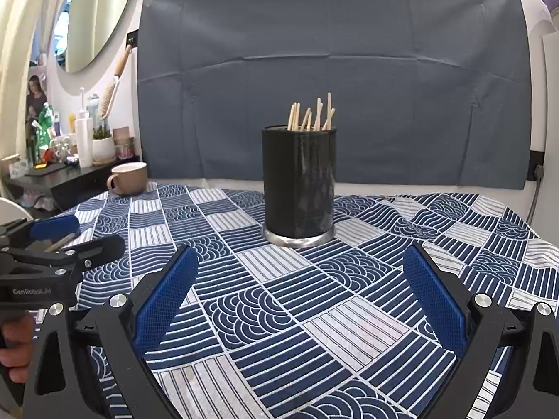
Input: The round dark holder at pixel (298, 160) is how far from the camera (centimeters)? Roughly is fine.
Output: 33 centimeters from the camera.
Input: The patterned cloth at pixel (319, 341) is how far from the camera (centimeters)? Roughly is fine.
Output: 19 centimeters from the camera.
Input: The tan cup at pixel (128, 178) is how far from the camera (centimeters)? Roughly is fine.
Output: 52 centimeters from the camera.
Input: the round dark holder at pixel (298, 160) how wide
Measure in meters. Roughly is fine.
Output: Something like 0.10 meters.
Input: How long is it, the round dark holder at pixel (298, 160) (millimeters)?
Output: I'd guess 161 millimeters.
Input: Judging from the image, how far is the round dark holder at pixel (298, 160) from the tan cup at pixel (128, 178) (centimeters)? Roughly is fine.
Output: Roughly 45 centimeters in a straight line.
